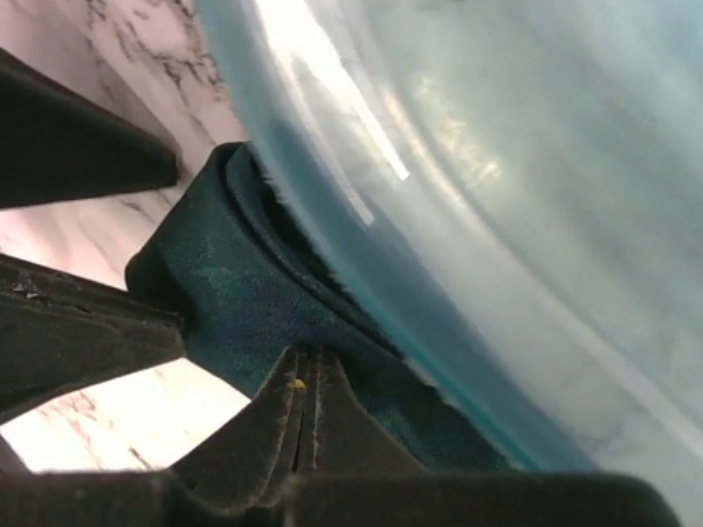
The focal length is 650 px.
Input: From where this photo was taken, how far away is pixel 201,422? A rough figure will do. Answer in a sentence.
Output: In camera coordinates, pixel 201,422 has a depth of 21 cm.
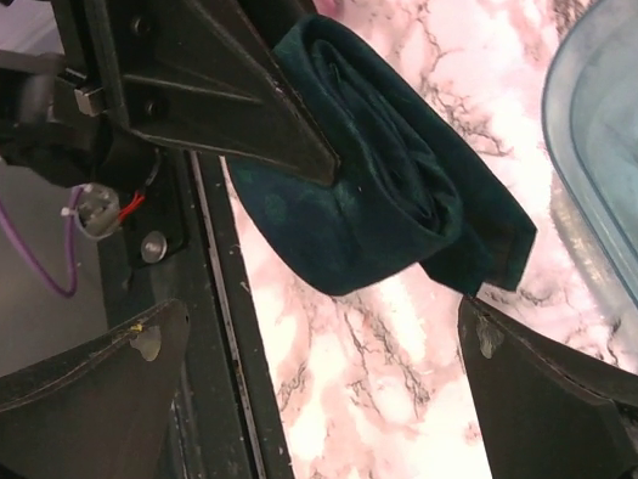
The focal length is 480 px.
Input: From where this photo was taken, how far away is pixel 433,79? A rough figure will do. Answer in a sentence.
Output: In camera coordinates, pixel 433,79 has a depth of 36 cm.
